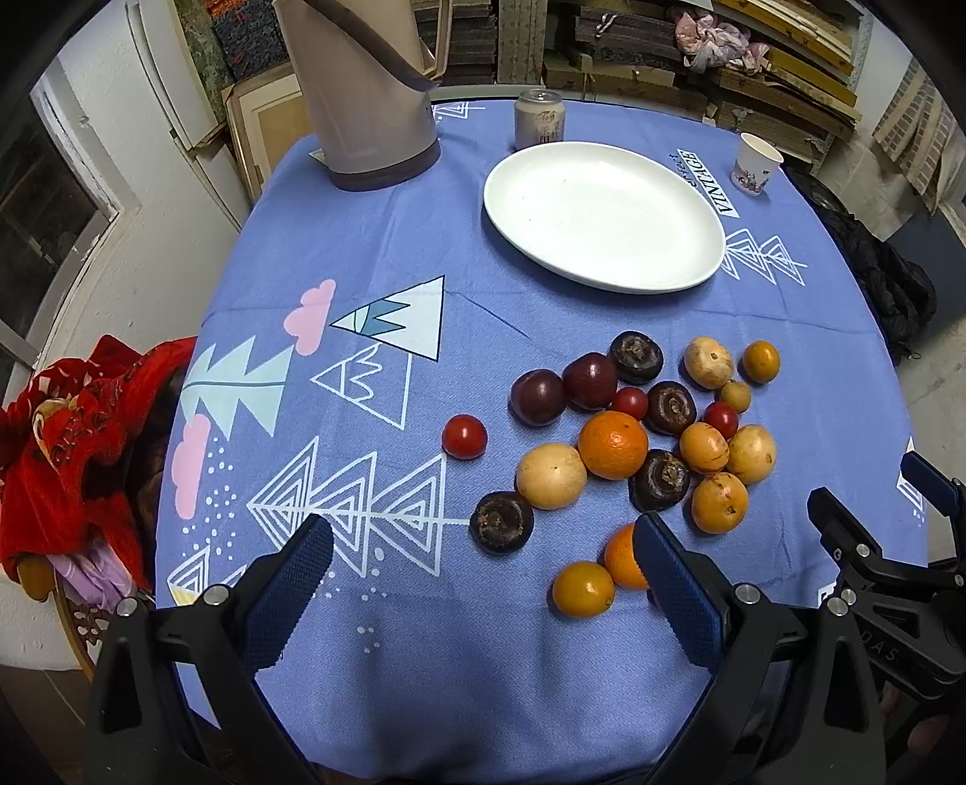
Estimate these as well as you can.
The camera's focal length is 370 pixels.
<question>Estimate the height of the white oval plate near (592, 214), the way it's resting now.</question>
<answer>Its top is 1.1 inches up.</answer>
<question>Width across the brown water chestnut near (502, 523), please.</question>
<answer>I'd say 1.6 inches.</answer>
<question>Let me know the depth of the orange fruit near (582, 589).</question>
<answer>Somewhere near 7.7 inches.</answer>
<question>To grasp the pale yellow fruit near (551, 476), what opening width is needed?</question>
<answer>About 1.8 inches across.</answer>
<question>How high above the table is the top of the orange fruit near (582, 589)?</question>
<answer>It reaches 1.3 inches.</answer>
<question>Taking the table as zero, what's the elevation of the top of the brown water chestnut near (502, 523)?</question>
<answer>Its top is 0.8 inches up.</answer>
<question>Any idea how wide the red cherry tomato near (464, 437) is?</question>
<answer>Around 1.2 inches, I'd say.</answer>
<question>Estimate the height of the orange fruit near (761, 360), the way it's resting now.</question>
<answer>I'd say 1.2 inches.</answer>
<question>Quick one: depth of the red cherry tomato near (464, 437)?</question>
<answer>It's 9.7 inches away.</answer>
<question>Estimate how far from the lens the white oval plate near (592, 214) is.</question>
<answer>About 13.6 inches from the camera.</answer>
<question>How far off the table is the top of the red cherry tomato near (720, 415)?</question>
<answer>Its top is 0.9 inches up.</answer>
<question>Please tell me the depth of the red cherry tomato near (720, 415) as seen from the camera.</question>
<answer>The camera is 9.4 inches from the red cherry tomato near (720, 415).</answer>
